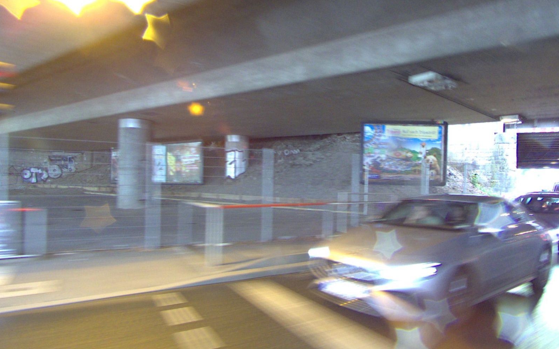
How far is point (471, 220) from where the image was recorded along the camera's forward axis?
4.35 m

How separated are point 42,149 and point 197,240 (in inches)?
1483

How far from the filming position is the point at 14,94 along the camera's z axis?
1805cm

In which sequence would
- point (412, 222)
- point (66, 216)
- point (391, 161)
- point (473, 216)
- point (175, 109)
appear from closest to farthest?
point (473, 216) → point (412, 222) → point (66, 216) → point (175, 109) → point (391, 161)

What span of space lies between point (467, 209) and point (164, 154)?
75.8ft

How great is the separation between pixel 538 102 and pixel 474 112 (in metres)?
2.31

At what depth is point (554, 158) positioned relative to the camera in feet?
126

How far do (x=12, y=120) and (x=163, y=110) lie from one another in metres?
14.5

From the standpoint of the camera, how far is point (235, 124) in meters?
18.9

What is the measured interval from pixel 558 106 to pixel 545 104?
2.81ft

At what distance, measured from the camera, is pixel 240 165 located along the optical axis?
913 inches

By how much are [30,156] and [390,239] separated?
42751 millimetres

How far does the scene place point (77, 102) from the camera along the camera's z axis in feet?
57.7

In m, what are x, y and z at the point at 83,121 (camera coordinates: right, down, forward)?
(-10.35, -2.68, 18.51)

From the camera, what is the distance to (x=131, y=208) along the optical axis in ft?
55.1

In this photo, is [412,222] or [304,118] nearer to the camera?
[412,222]

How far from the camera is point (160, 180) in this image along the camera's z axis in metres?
25.4

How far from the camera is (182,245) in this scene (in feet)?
23.6

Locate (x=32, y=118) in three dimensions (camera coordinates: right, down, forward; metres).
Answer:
(-14.64, -3.20, 20.82)

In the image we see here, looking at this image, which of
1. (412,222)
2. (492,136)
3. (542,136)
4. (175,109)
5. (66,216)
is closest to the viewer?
(412,222)

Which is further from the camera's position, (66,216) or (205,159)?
(205,159)

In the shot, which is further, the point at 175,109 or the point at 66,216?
the point at 175,109

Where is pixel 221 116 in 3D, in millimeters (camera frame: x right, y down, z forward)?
(-2678, -2591, 16203)
